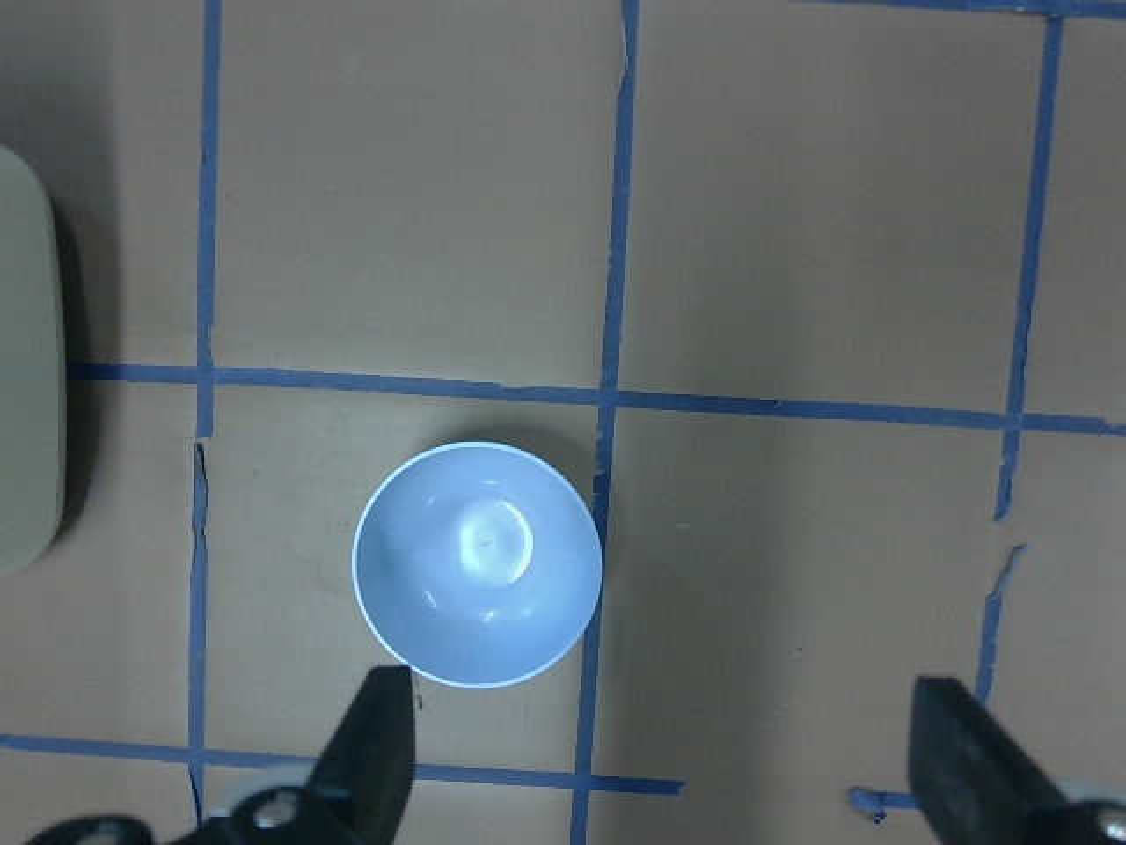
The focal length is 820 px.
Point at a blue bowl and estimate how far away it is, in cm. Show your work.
Position in the image: (475, 550)
Edges: (352, 565), (600, 565)
Size in the image = 600 − 352 = 248 px
Real size ≈ 13.9 cm
Depth = focal length × real size ÷ size in the image = 820 × 13.9 ÷ 248 = 46.0 cm
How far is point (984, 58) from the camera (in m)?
0.47
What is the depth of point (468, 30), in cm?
47.3
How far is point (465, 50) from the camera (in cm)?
47.4
